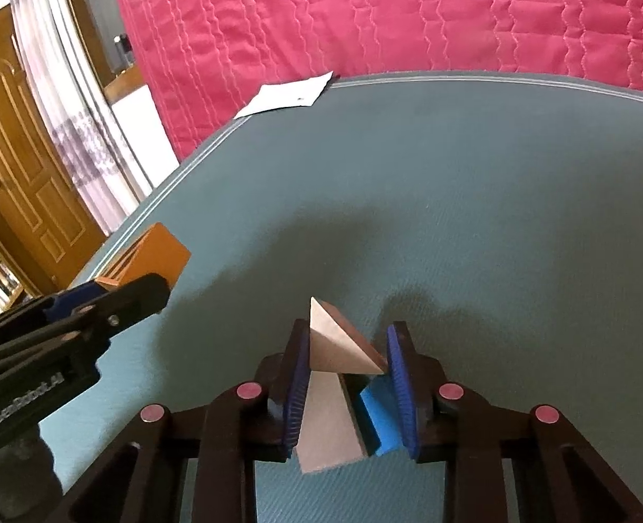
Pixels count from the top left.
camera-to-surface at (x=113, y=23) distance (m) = 1.069
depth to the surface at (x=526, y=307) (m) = 0.140
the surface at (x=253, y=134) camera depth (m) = 0.399
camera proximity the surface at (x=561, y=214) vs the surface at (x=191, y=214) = surface at (x=561, y=214)
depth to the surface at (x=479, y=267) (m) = 0.166
